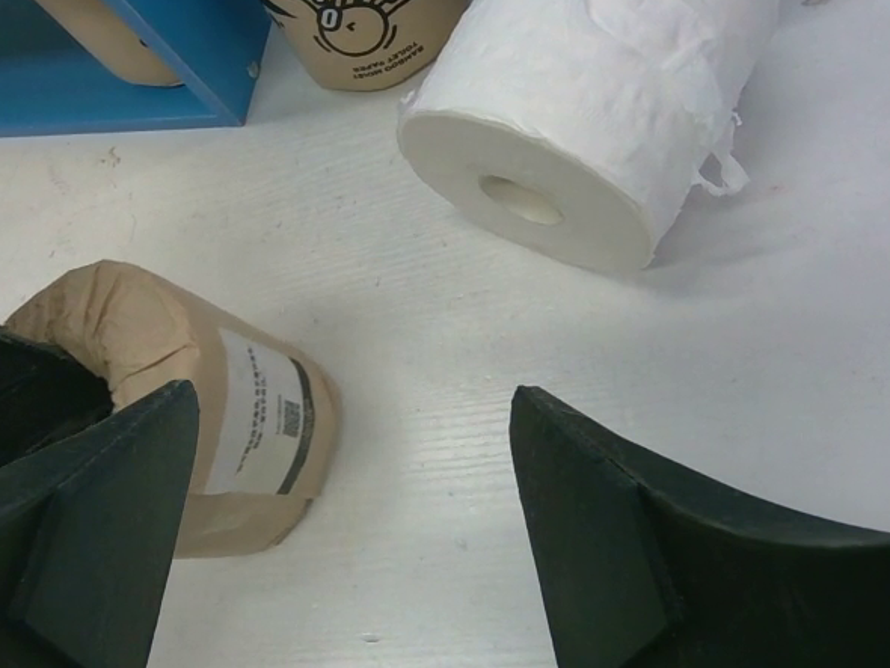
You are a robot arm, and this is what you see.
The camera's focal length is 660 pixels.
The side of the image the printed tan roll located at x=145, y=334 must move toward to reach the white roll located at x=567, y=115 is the right.
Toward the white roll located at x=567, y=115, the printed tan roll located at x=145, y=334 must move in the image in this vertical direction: up.
